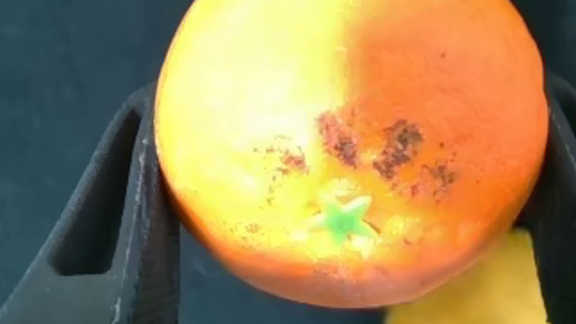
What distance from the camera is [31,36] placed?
0.162m

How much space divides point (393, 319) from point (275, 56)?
0.414 feet

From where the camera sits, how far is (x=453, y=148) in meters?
0.082

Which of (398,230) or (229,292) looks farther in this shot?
(229,292)

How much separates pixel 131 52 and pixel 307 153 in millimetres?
103

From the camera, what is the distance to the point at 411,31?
0.261 ft

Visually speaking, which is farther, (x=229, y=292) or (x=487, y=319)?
(x=229, y=292)

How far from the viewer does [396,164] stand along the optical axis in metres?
0.079

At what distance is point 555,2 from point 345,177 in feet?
0.386

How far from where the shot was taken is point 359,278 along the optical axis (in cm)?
8.9

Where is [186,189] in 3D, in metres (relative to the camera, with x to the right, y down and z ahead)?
(-0.016, 0.004, 0.090)

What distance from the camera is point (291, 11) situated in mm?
81

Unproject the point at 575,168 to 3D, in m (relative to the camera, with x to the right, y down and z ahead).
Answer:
(0.045, 0.001, 0.090)

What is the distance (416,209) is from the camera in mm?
83

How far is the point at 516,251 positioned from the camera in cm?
16.9

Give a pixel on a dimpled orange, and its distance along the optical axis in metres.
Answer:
[352, 130], 0.077 metres

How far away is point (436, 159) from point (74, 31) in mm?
120

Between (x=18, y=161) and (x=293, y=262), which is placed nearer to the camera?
(x=293, y=262)
